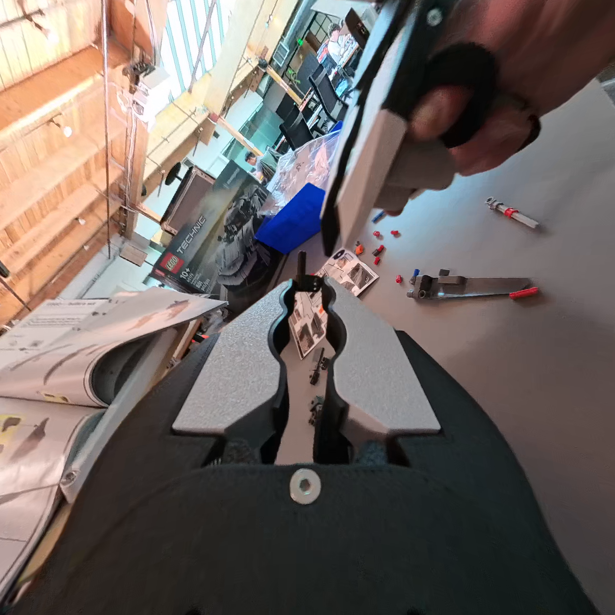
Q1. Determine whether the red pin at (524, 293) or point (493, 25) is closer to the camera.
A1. Point (493, 25).

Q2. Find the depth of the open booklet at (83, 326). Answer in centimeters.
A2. 41.9 cm.

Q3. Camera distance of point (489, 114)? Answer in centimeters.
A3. 14.8 cm.

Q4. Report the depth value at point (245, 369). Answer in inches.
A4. 3.1 in.

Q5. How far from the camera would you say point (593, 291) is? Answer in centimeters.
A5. 15.3 cm.

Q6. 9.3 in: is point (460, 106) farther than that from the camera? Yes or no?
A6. No.

